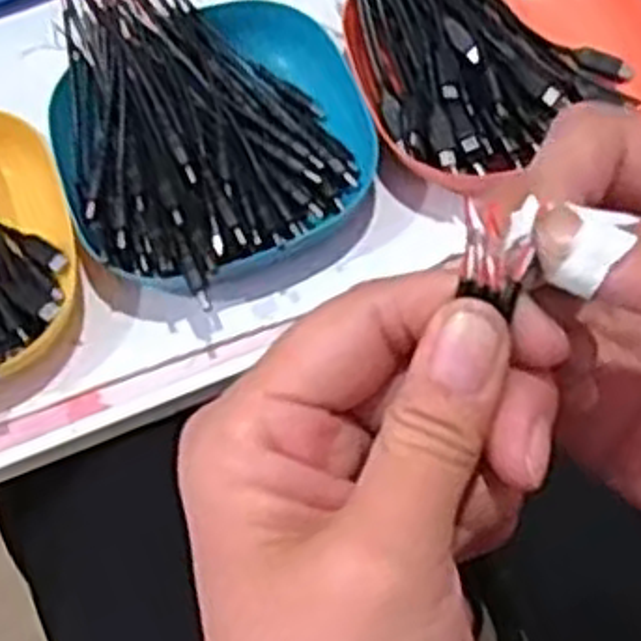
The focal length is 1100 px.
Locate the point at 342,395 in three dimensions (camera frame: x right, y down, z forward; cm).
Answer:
(0.5, 1.5, 23.1)

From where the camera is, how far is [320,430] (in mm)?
230

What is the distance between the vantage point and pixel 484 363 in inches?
8.84

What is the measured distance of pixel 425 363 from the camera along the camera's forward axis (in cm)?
22.8

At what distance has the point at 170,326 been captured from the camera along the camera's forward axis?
47.6 centimetres

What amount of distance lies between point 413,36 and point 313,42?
51mm

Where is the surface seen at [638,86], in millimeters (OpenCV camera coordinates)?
(146, -107, 499)

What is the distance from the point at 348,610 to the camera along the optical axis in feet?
0.68

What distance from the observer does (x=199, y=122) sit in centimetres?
48.4

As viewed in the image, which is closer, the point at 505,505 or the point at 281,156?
the point at 505,505

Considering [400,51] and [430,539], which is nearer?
[430,539]

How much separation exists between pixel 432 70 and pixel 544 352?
278mm

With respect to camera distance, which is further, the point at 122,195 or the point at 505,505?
the point at 122,195

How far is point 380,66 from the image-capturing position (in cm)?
49.0

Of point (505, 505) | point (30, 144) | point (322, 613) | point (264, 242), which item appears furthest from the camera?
point (30, 144)

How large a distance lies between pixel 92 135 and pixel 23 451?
0.14 meters

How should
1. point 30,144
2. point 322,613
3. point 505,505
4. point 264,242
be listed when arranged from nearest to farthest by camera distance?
1. point 322,613
2. point 505,505
3. point 264,242
4. point 30,144

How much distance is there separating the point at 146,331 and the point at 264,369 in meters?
0.26

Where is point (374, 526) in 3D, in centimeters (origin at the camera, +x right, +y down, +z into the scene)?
(1.0, 3.9, 21.0)

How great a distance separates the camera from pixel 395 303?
23.0 centimetres

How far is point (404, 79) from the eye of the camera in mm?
484

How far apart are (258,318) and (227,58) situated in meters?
0.13
